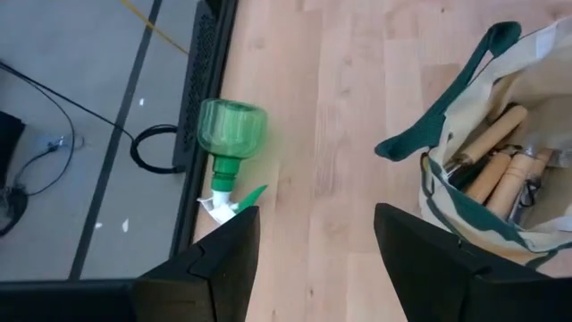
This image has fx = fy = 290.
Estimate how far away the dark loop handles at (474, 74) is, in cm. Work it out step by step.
Real size ≈ 14.1 cm
Opposite edges: (393, 160), (521, 27)
Size in pixels = √((521 − 393)² + (160 − 27)²) = 185 px
Distance = focal length × real size / size in pixels = 290 × 14.1 / 185 = 22.1 cm
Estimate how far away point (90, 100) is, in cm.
179.9
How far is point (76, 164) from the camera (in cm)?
164.3
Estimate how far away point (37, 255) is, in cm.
149.7
